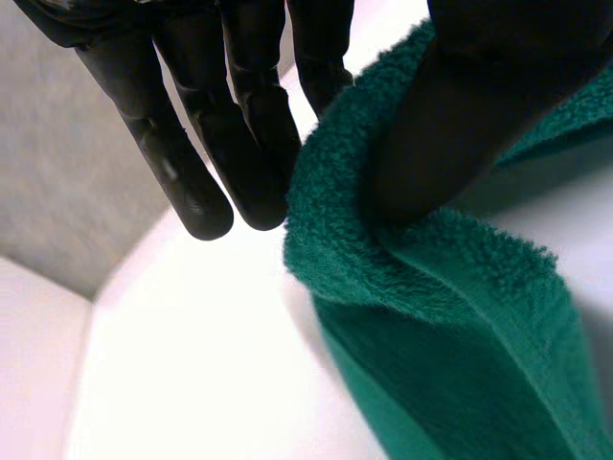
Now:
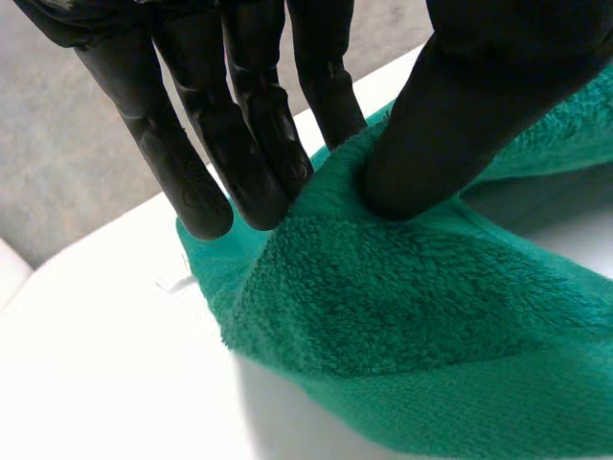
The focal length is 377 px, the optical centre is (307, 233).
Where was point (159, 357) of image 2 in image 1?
[265, 351]
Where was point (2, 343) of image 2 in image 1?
[94, 379]
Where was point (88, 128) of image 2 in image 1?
[96, 148]
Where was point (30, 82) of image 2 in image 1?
[24, 119]
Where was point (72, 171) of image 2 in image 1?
[94, 196]
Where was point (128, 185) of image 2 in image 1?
[152, 194]
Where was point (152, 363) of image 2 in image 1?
[261, 359]
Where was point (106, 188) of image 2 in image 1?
[132, 203]
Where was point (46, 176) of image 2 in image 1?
[72, 209]
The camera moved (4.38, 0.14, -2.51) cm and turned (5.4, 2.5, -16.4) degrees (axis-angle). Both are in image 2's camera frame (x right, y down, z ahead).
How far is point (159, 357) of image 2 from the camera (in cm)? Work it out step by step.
In image 1: (265, 351)
Lens distortion: small
Without the rotation = (265, 351) rotated by (-5.4, -2.5, 16.4) degrees = (209, 372)
Shift in x = 209 − 159 = 50 px
Pixels from centre = 209 − 307 = -98 px
Depth = (focal length × move right − pixels from centre × move ahead) / shift = (377 × 4.38 − (-98) × (-2.51)) / 50 = (1651.26 − 245.98) / 50 = 1405.28 / 50 = 28.1 cm
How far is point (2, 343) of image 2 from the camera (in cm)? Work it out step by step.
In image 1: (94, 379)
Lens distortion: small
Without the rotation = (94, 379) rotated by (-5.4, -2.5, 16.4) degrees = (24, 352)
Shift in x = 24 − 2 = 22 px
Pixels from centre = 24 − 307 = -283 px
Depth = (focal length × move right − pixels from centre × move ahead) / shift = (377 × 4.38 − (-283) × (-2.51)) / 22 = (1651.26 − 710.33) / 22 = 940.93 / 22 = 42.8 cm
